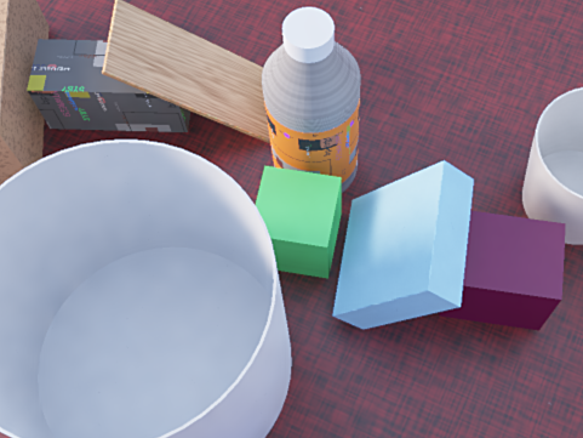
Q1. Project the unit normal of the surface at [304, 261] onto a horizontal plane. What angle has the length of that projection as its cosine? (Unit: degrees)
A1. 0 deg

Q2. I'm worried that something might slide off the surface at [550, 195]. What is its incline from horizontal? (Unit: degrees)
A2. 85 deg

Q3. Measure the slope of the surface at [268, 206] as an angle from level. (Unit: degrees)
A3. 0 deg

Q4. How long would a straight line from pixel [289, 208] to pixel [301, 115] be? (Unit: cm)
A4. 6.6 cm

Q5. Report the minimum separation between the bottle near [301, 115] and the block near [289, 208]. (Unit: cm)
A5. 0.7 cm

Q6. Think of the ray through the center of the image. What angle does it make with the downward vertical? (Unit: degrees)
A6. 27 deg

